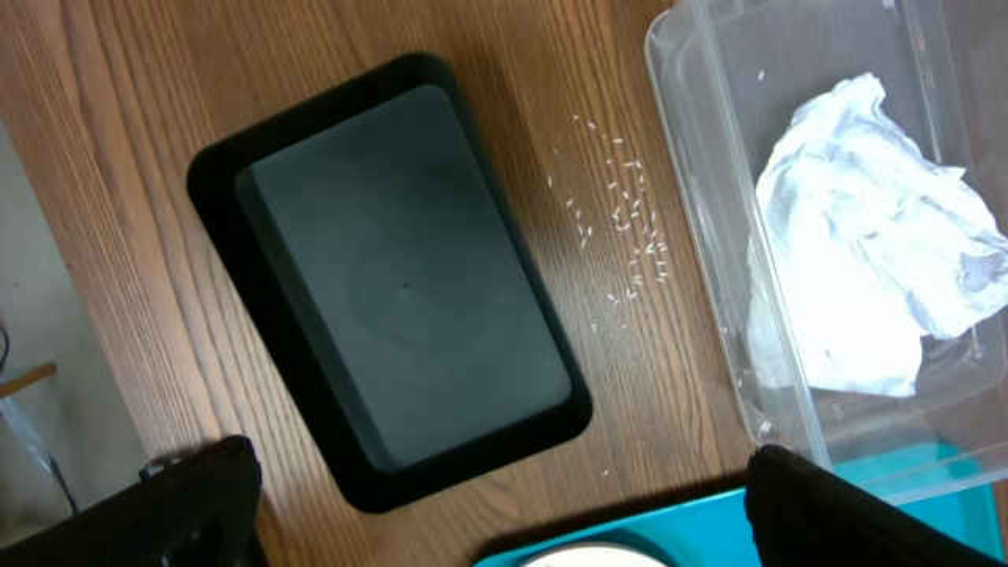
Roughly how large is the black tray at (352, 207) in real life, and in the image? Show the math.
Physical span ≈ 28.6 cm
Edge pixels: (306, 102), (476, 475)
Span in pixels = √((476 − 306)² + (475 − 102)²) = 410 px
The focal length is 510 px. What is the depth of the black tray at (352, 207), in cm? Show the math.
Distance = focal length × physical span ÷ span in pixels = 510 × 28.6 ÷ 410 = 35.6 cm
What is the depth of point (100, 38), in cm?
35.2
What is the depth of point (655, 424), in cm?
38.7
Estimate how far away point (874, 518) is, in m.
0.066
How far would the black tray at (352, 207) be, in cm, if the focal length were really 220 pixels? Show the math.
Distance = focal length × physical span ÷ span in pixels = 220 × 28.6 ÷ 410 = 15.3 cm
